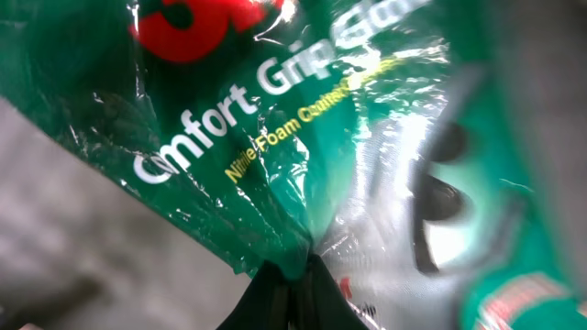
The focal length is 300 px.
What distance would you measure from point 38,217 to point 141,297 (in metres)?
0.057

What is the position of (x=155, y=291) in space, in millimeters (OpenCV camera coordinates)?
(-65, 58, 138)

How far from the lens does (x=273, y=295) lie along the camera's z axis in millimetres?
69

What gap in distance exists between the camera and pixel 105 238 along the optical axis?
0.130 metres

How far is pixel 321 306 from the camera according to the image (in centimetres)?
6.2

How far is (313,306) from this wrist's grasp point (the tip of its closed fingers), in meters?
0.029

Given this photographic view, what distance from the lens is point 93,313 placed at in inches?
5.49

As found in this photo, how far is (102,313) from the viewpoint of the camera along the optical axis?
5.52 inches

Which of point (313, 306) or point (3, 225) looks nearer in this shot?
point (313, 306)

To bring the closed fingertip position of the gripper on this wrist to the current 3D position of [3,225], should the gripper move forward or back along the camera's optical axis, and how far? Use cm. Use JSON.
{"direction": "forward", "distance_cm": 3.3}

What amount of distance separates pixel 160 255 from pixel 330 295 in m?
0.096

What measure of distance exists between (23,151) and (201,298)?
97 mm

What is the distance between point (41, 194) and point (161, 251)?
5.5cm

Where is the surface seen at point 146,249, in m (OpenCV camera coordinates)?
(-0.066, 0.037, 0.132)

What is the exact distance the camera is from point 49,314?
13.6 cm

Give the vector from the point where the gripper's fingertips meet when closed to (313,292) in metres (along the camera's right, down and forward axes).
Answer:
(0.005, -0.004, -0.026)

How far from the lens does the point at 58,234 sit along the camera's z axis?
0.129 m

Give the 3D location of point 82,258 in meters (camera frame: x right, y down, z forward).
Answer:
(-0.096, 0.041, 0.133)

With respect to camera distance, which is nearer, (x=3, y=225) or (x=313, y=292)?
(x=313, y=292)

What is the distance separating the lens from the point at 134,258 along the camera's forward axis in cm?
13.3

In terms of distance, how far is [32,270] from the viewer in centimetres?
13.2

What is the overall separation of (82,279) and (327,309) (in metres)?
0.130

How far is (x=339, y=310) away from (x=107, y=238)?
0.116 meters
